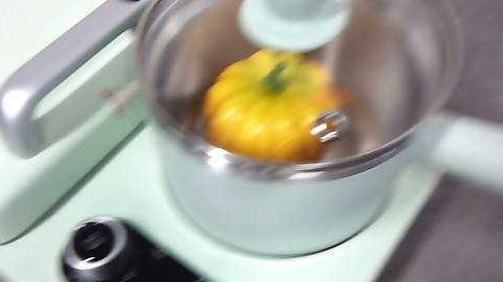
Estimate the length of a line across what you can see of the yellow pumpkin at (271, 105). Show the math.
True size ≈ 6.5 cm
Opposite edges: (212, 84), (314, 120)
Size in the image = sqrt((314 - 212)^2 + (120 - 84)^2) = 108 px
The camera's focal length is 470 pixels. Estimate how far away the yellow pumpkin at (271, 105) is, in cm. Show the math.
Depth = focal length * true size / size in the image = 470 * 6.5 / 108 = 28.3 cm
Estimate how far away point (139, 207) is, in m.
0.298
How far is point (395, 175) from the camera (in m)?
0.242
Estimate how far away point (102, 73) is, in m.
0.304
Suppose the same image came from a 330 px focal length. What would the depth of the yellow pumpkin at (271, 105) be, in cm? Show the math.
Depth = focal length * true size / size in the image = 330 * 6.5 / 108 = 19.9 cm
